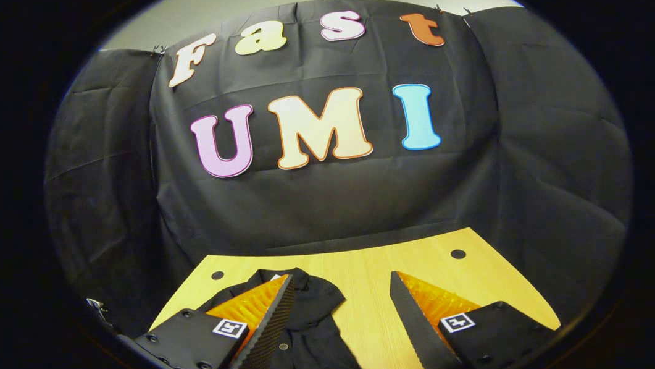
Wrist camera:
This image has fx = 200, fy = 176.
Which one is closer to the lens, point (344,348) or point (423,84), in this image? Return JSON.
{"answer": "point (344,348)"}
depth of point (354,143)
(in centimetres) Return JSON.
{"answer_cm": 71.3}
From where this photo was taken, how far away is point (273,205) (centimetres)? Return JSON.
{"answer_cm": 75.6}
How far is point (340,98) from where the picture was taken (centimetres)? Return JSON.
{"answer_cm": 69.2}
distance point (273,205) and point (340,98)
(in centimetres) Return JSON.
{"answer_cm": 51.8}
